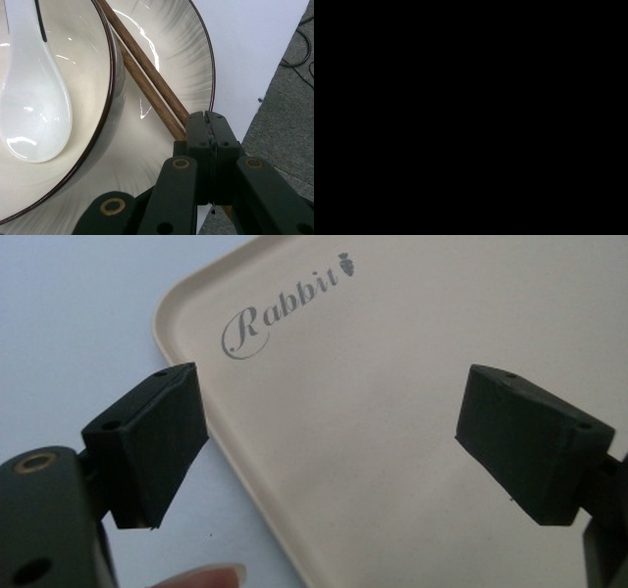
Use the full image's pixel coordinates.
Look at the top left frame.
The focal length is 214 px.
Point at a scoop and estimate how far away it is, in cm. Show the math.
Position in the image: (34, 110)
Edges: (4, 81), (63, 81)
Size in pixels = 63 − 4 = 59 px
Actual size ≈ 3.2 cm
Depth = focal length × actual size / size in pixels = 214 × 3.2 / 59 = 11.6 cm
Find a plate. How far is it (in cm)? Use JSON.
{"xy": [185, 59], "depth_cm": 14.4}
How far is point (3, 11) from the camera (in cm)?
11.0
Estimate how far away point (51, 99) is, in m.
0.117
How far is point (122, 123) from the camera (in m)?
0.145
